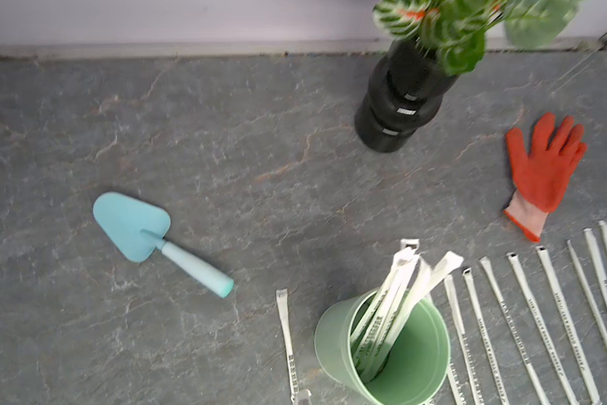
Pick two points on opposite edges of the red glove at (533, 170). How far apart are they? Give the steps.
Actual size ≈ 10.5 cm
Endpoints: (509, 158), (567, 187)
Apparent size = √((567 − 509)² + (187 − 158)²) = 65 px
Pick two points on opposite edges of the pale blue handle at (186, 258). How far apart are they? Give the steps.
Actual size ≈ 11.0 cm
Endpoints: (162, 241), (230, 291)
Apparent size = √((230 − 162)² + (291 − 241)²) = 84 px
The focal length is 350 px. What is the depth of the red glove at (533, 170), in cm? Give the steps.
Distance from the camera = focal length × actual size / apparent size = 350 × 10.5 / 65 = 56.5 cm
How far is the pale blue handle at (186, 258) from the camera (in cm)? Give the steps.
Distance from the camera = focal length × actual size / apparent size = 350 × 11.0 / 84 = 45.8 cm
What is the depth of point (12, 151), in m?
0.46
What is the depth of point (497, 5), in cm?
28.5
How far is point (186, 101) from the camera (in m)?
0.52
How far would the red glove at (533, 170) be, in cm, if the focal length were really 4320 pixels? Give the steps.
Distance from the camera = focal length × actual size / apparent size = 4320 × 10.5 / 65 = 697.8 cm
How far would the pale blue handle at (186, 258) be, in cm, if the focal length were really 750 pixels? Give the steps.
Distance from the camera = focal length × actual size / apparent size = 750 × 11.0 / 84 = 98.2 cm
